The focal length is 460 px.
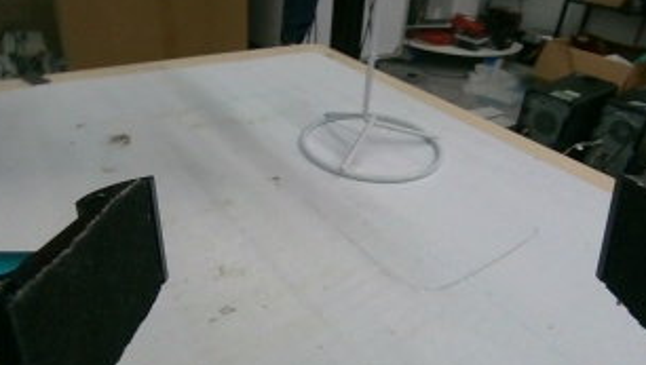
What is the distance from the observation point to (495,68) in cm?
275.1

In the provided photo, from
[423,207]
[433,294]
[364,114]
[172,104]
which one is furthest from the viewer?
[172,104]

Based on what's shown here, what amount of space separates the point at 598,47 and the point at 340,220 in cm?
263.8

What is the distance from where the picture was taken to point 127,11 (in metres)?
1.688

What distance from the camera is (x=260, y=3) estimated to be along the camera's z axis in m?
2.294

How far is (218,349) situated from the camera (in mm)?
237

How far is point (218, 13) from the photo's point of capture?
1884mm

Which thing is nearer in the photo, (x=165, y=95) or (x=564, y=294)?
(x=564, y=294)

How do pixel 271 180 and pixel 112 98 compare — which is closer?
pixel 271 180

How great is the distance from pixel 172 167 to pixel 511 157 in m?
0.319

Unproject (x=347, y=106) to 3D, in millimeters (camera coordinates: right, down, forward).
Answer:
(29, -89, 535)

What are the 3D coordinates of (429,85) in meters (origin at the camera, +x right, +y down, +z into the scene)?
(0.608, -0.553, 2.591)

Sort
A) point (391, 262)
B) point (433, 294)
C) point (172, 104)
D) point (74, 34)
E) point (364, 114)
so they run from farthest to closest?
1. point (74, 34)
2. point (172, 104)
3. point (364, 114)
4. point (391, 262)
5. point (433, 294)

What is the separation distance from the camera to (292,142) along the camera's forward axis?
444 mm

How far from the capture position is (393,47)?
2.583 meters

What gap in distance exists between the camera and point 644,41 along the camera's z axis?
255.0cm

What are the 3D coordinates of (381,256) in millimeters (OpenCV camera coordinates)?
(39, 49, 308)

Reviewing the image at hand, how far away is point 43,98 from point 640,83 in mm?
2562

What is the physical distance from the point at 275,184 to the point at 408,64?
2.697 metres

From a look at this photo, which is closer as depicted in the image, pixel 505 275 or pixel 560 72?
pixel 505 275

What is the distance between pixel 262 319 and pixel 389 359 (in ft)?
0.235

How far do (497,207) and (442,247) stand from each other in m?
0.079

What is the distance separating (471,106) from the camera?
236.6 cm
